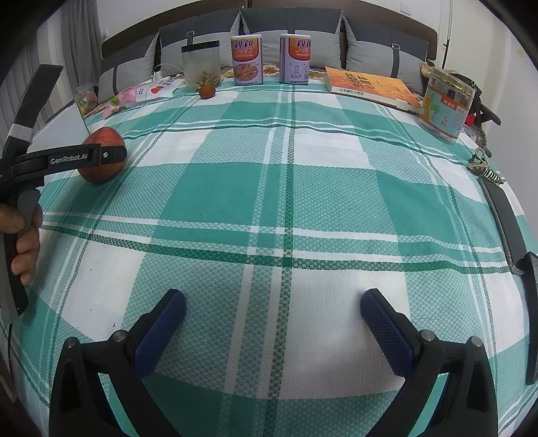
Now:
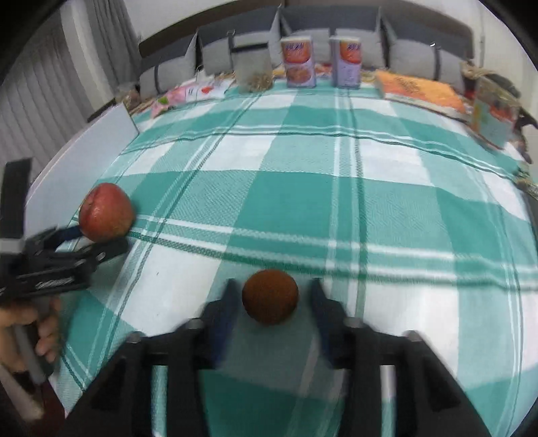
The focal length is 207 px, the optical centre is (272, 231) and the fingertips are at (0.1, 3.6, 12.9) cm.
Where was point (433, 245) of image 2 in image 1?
[372, 228]
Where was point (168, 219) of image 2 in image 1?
[103, 215]
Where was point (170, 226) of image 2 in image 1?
[104, 222]
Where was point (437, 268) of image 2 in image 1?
[377, 250]
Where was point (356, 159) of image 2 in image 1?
[289, 146]
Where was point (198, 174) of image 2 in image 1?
[134, 170]
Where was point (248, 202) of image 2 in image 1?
[175, 194]
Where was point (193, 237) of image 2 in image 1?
[122, 231]
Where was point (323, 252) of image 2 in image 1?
[245, 238]
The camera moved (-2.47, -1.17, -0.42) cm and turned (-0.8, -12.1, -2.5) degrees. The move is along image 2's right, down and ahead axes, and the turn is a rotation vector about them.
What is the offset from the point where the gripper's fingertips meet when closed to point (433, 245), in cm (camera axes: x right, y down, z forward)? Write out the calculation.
In image 1: (372, 228)
Lens distortion: too large to triangulate
Depth by eye ≈ 12.4 cm
Right of the camera ≈ 12.5 cm
Down from the camera ≈ 1.1 cm
From the fingertips = (right, down, depth) - fingertips = (12.5, 1.1, 12.4) - (0.1, 3.6, 12.9) = (12.4, -2.5, -0.5) cm
Would closing now pinch that exact spot? no
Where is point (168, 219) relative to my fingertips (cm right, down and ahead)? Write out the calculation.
In image 1: (103, 215)
Lens distortion: too large to triangulate
Depth by eye ≈ 18.4 cm
Right of the camera ≈ -10.0 cm
Down from the camera ≈ -1.2 cm
From the fingertips = (right, down, depth) - fingertips = (-10.0, -1.2, 18.4) - (0.1, 3.6, 12.9) = (-10.1, -4.8, 5.5) cm
Would closing now pinch that exact spot? no
